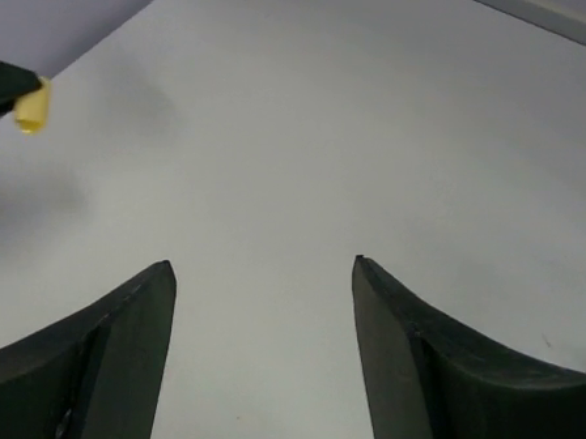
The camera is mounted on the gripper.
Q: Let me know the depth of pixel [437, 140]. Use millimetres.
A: 450mm
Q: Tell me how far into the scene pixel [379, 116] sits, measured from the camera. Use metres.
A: 0.481m
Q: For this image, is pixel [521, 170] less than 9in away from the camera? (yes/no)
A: no
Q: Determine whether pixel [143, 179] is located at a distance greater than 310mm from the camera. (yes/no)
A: yes
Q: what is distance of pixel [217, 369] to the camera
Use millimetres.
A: 403mm
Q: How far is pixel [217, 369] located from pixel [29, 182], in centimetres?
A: 34.3cm
